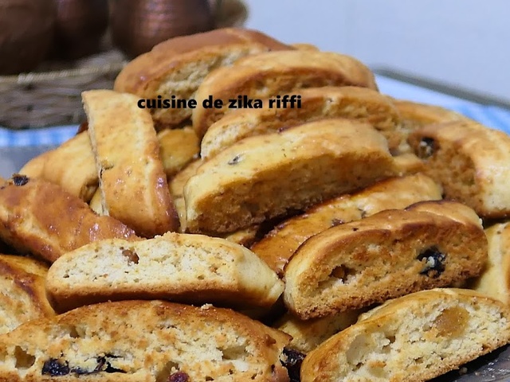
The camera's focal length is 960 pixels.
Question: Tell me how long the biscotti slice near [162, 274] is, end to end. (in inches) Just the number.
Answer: 3.1

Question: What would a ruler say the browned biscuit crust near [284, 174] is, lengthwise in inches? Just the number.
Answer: 3.1

